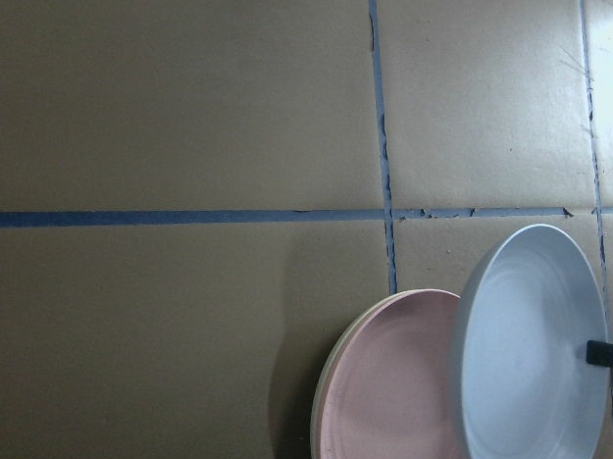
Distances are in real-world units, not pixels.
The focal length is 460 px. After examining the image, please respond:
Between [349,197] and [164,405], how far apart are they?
0.233 metres

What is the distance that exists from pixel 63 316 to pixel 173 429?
112mm

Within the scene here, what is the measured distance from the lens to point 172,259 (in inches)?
13.27

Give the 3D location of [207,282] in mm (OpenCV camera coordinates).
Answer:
(-76, 41, 350)

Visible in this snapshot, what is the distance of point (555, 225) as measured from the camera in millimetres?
595

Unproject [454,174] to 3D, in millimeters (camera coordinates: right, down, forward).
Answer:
(162, -61, 501)

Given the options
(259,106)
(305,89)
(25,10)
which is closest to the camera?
(25,10)

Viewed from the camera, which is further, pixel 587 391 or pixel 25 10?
pixel 587 391

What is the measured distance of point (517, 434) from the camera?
310 mm

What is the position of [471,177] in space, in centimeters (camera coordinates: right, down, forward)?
(18.6, -5.9, 51.6)

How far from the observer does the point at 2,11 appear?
0.958 feet

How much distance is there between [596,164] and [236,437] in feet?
2.036

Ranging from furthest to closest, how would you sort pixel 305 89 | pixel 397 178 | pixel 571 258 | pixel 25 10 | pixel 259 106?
pixel 397 178 > pixel 305 89 > pixel 259 106 > pixel 571 258 > pixel 25 10

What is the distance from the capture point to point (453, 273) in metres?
0.490

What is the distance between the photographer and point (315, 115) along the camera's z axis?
0.411m

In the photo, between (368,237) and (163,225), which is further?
(368,237)

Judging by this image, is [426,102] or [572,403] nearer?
[572,403]

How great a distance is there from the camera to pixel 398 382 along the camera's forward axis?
426 millimetres

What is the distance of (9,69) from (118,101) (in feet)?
0.220

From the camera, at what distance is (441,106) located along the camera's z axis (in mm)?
498

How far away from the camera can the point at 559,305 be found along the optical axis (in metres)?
0.338

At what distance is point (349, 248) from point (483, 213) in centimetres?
19.3

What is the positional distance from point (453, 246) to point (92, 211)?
0.356 metres
